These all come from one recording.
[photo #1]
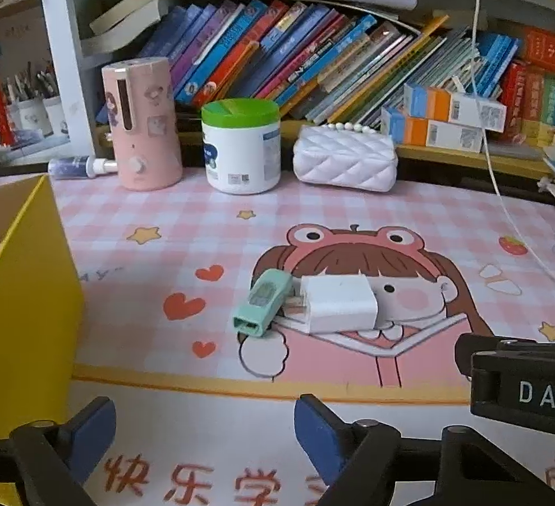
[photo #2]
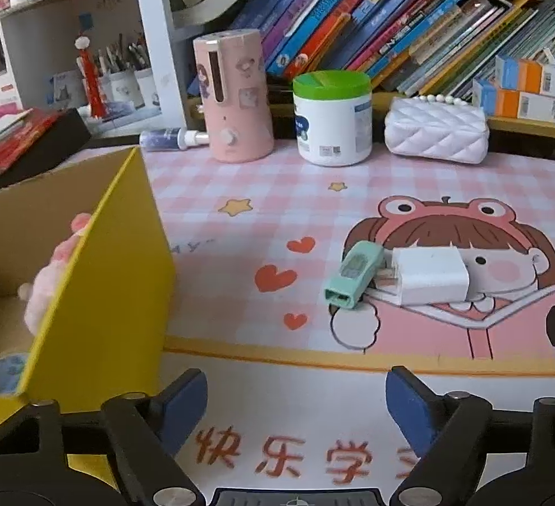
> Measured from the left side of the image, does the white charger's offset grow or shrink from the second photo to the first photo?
shrink
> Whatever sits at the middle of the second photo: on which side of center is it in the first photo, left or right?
left
